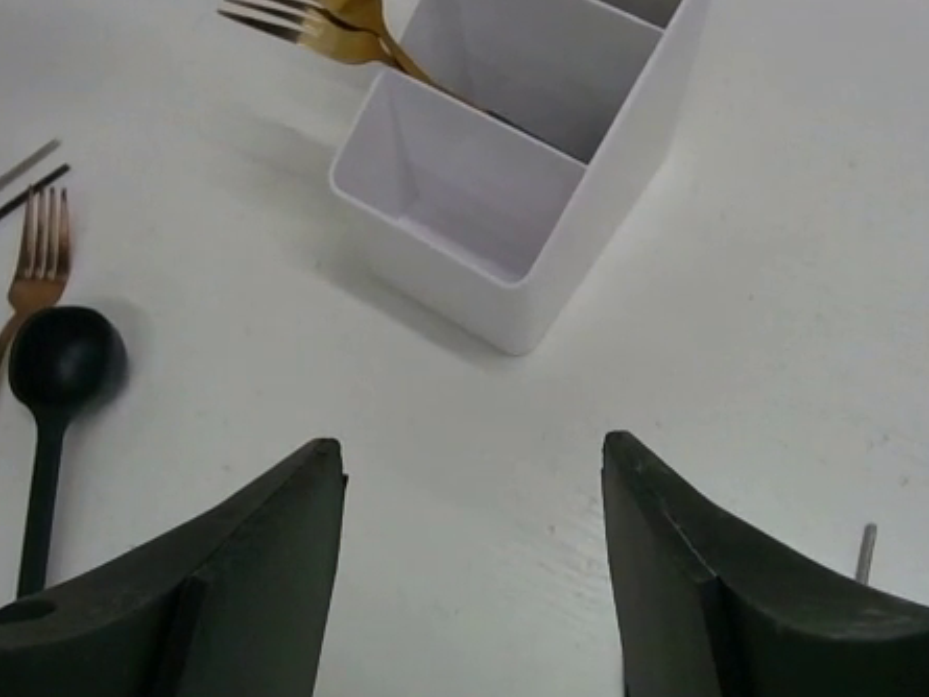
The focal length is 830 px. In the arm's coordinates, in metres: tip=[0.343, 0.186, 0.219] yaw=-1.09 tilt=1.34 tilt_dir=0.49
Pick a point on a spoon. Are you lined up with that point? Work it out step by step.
Spoon: pixel (67, 353)
Where the gripper would land if it went straight down: (509, 622)
Offset right in the image: about -0.188 m
Offset up in the image: about 0.108 m
Image right, in the arm's axes = (cos(yaw), sin(yaw)) = (cos(-1.09), sin(-1.09)) = (0.462, -0.887)
Image up, in the arm's axes = (-sin(yaw), cos(yaw)) = (0.887, 0.462)
Move = offset right * image right + offset up * image up = -0.188 * (0.462, -0.887) + 0.108 * (0.887, 0.462) = (0.009, 0.217) m
Goal = tip + move = (0.343, 0.186) + (0.009, 0.217) = (0.352, 0.403) m
Distance to move = sqrt(0.009^2 + 0.217^2) = 0.217 m
Lined up (within 0.02 m)? 0.217 >= 0.02, so no
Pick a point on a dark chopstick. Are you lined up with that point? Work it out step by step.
Dark chopstick: pixel (7, 207)
Where the gripper would land if it went straight down: (509, 622)
Offset right in the image: about -0.249 m
Offset up in the image: about 0.199 m
Image right, in the arm's axes = (cos(yaw), sin(yaw)) = (cos(-1.09), sin(-1.09)) = (0.462, -0.887)
Image up, in the arm's axes = (-sin(yaw), cos(yaw)) = (0.887, 0.462)
Move = offset right * image right + offset up * image up = -0.249 * (0.462, -0.887) + 0.199 * (0.887, 0.462) = (0.061, 0.313) m
Goal = tip + move = (0.343, 0.186) + (0.061, 0.313) = (0.404, 0.499) m
Distance to move = sqrt(0.061^2 + 0.313^2) = 0.319 m
Lined up (within 0.02 m)? 0.319 >= 0.02, so no
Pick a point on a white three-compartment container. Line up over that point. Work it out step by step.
White three-compartment container: pixel (485, 218)
Where the gripper would land if it went straight down: (509, 622)
Offset right in the image: about -0.008 m
Offset up in the image: about 0.167 m
Image right, in the arm's axes = (cos(yaw), sin(yaw)) = (cos(-1.09), sin(-1.09)) = (0.462, -0.887)
Image up, in the arm's axes = (-sin(yaw), cos(yaw)) = (0.887, 0.462)
Move = offset right * image right + offset up * image up = -0.008 * (0.462, -0.887) + 0.167 * (0.887, 0.462) = (0.144, 0.084) m
Goal = tip + move = (0.343, 0.186) + (0.144, 0.084) = (0.487, 0.270) m
Distance to move = sqrt(0.144^2 + 0.084^2) = 0.167 m
Lined up to begin with (within 0.02 m)? 0.167 >= 0.02, so no
